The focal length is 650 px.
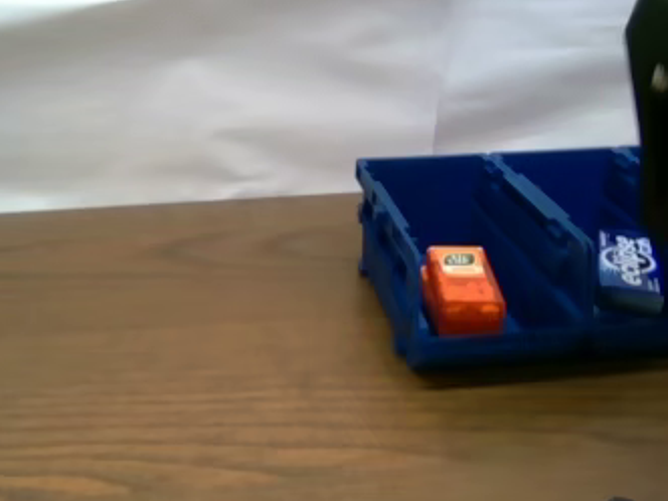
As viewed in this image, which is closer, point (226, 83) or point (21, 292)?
point (21, 292)

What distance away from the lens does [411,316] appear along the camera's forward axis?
380mm

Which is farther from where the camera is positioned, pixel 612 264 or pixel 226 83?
pixel 226 83

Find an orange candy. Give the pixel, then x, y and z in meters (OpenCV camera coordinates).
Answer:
(463, 284), at (0.076, 0.021, 0.399)

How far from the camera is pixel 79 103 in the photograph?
1.823ft

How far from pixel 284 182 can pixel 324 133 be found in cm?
5.8

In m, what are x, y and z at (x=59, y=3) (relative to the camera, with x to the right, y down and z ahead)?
(-0.222, -0.200, 0.519)

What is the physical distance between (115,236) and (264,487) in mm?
311

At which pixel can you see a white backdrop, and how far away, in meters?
(37, 71), 0.538 meters

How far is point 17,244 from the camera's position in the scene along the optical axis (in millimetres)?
535

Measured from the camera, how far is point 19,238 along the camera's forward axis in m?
0.55

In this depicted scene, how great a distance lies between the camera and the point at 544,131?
0.64 m

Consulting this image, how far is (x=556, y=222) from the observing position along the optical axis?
0.40 metres

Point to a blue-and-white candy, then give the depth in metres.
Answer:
(632, 268), 0.417 metres

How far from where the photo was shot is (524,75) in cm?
60.8

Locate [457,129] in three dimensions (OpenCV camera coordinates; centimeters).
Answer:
(11.1, -10.9, 62.1)

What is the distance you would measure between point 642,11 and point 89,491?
11.93 inches

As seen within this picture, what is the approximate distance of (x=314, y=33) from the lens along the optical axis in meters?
0.56

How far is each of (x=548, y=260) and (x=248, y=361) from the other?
0.630 ft

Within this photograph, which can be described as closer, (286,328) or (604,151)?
(286,328)
